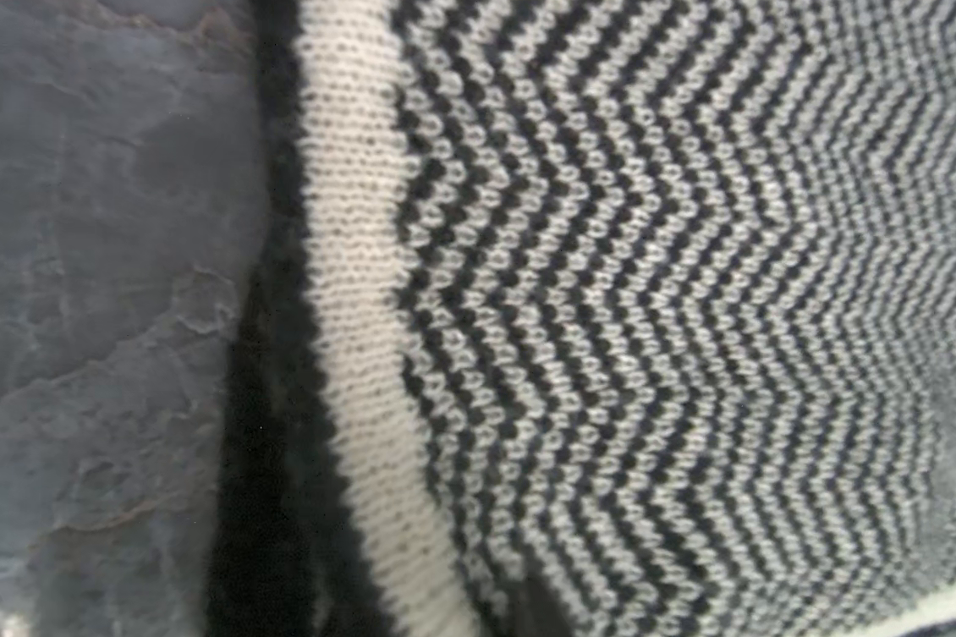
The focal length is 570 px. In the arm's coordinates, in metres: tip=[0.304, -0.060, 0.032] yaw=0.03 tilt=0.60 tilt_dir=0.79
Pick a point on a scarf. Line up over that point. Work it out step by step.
Scarf: pixel (689, 203)
Going straight down, the gripper lands at: (390, 527)
Gap right in the picture ≈ 0.071 m
Gap up in the picture ≈ 0.063 m
Picture right, in the arm's axes = (cos(yaw), sin(yaw)) = (cos(0.03), sin(0.03)) = (1.000, 0.030)
Picture up, in the arm's axes = (-sin(yaw), cos(yaw)) = (-0.030, 1.000)
Move = gap right * picture right + gap up * picture up = 0.071 * (1.000, 0.030) + 0.063 * (-0.030, 1.000) = (0.069, 0.065) m
New position = tip + move = (0.304, -0.060) + (0.069, 0.065) = (0.373, 0.005) m
Length of the move = sqrt(0.069^2 + 0.065^2) = 0.095 m
Lined up before moving (within 0.02 m)? 0.095 >= 0.02, so no
